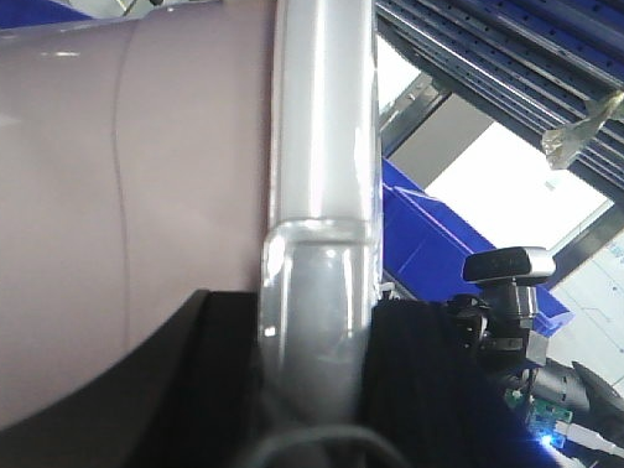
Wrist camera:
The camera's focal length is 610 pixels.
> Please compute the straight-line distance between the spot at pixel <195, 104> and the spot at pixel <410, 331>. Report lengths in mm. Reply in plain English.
The spot at pixel <195, 104> and the spot at pixel <410, 331> are 57 mm apart.
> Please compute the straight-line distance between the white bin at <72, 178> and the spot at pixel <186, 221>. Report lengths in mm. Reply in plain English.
The white bin at <72, 178> and the spot at pixel <186, 221> are 25 mm apart.
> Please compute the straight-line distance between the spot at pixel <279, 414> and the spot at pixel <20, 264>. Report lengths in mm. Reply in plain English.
The spot at pixel <279, 414> and the spot at pixel <20, 264> are 59 mm apart.
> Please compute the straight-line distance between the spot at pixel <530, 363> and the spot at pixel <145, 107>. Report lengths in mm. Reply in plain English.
The spot at pixel <530, 363> and the spot at pixel <145, 107> are 447 mm apart.
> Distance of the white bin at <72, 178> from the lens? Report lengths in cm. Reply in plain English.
The estimated depth of the white bin at <72, 178> from the camera is 11.9 cm.
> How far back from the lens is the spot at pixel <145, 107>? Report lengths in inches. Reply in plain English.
The spot at pixel <145, 107> has a depth from the camera of 4.7 in.
